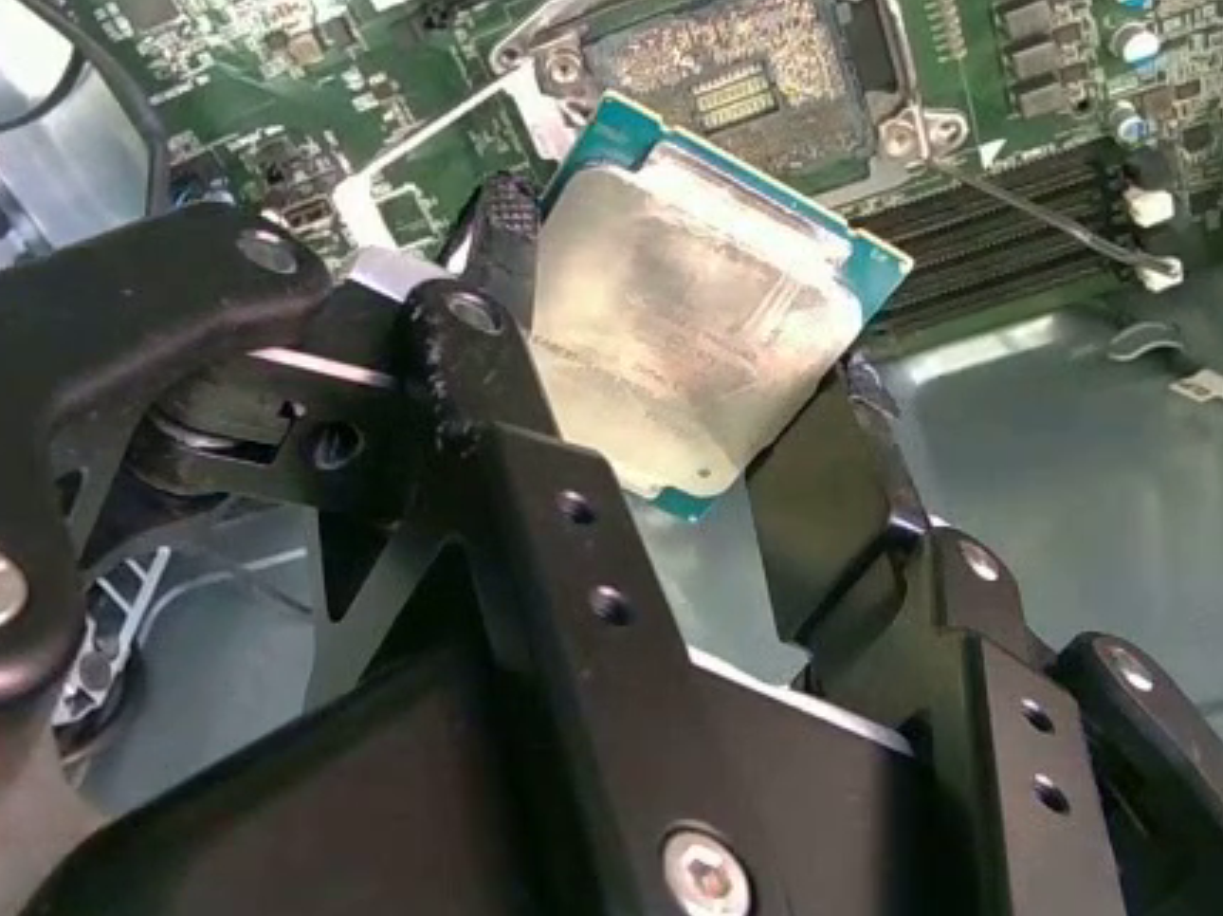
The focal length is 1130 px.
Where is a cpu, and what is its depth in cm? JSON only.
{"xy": [684, 300], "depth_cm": 14.1}
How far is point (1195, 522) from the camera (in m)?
0.246
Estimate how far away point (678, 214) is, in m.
0.134
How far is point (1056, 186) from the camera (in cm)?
28.5
